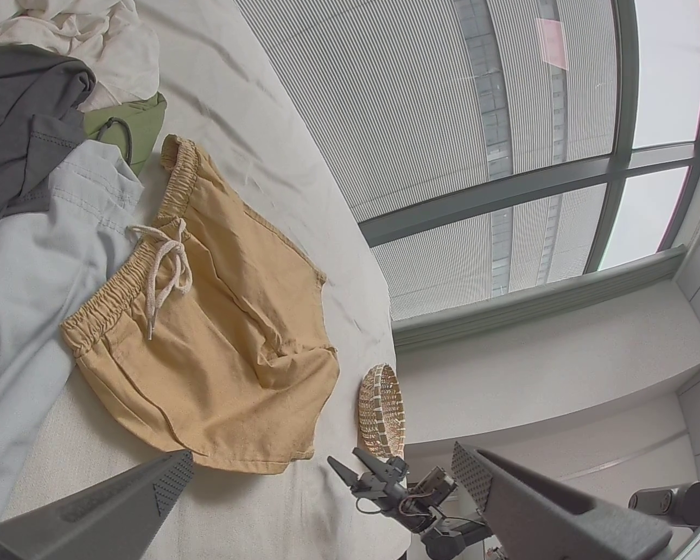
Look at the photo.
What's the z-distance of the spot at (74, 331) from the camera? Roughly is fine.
That's 0.14 metres.

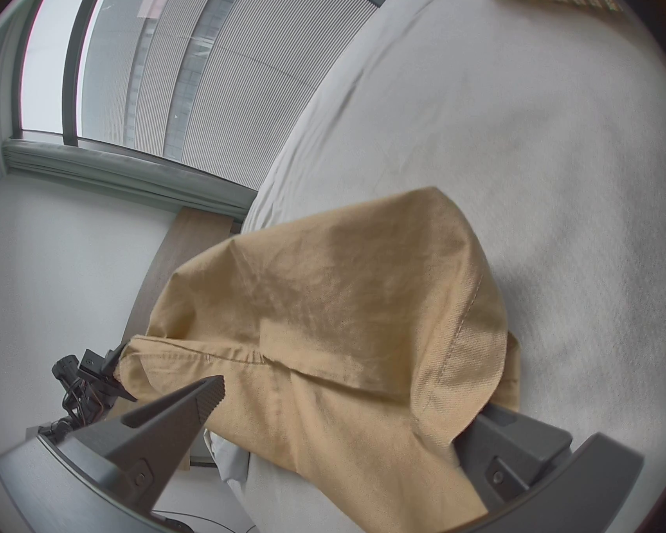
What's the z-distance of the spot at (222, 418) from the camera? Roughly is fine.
That's 0.12 metres.

